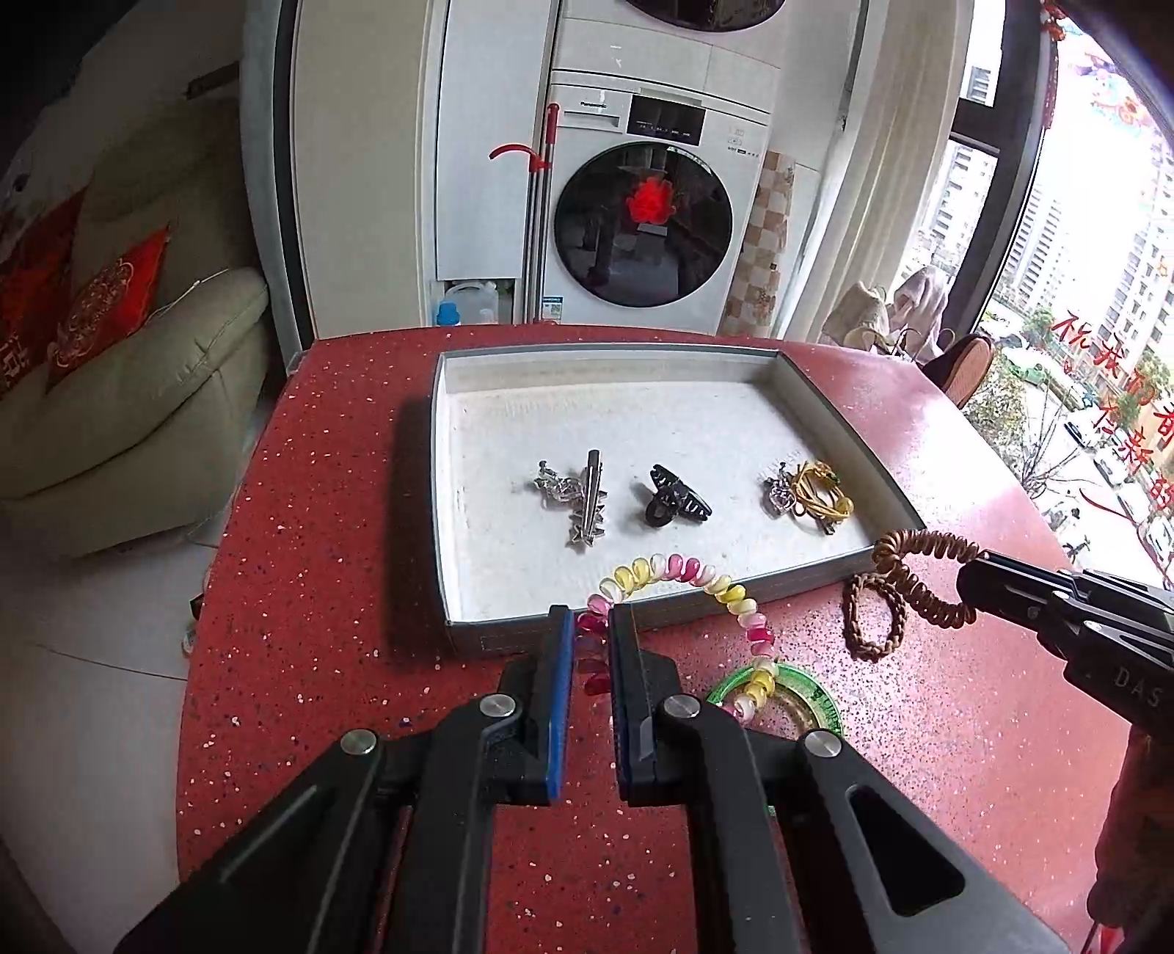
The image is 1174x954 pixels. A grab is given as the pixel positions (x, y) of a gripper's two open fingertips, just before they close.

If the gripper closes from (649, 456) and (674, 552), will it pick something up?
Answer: Yes

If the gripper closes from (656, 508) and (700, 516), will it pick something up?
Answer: No

